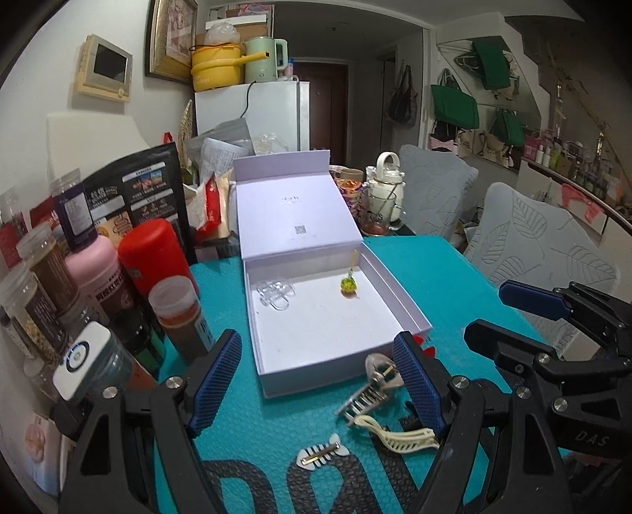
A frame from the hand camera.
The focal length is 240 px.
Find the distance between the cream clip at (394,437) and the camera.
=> 197 millimeters from the camera.
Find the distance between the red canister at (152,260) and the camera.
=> 291 millimeters from the camera.
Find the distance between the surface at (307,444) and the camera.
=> 214 millimeters from the camera.
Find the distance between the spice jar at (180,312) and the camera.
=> 236 millimeters from the camera.
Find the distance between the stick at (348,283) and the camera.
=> 401 millimeters from the camera.
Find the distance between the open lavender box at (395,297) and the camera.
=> 362 millimeters from the camera.
